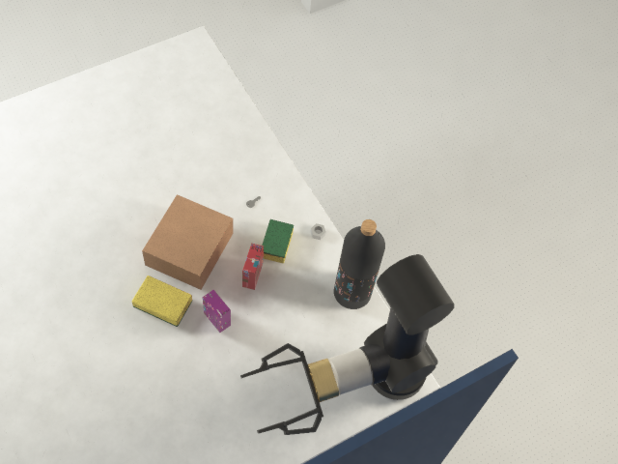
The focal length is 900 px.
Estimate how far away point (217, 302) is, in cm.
195.8
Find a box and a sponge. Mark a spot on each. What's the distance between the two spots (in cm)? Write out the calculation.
Box: pixel (216, 310), depth ≈ 194.8 cm
Sponge: pixel (277, 241), depth ≈ 210.0 cm
Difference across the image ≈ 19.4 cm
Depth difference = 210.0 - 194.8 = 15.2 cm
Total distance = √(difference across the image² + depth difference²) = √(19.4² + 15.2²) = 24.6 cm
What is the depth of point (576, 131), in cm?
320.3
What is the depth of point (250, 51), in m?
3.283
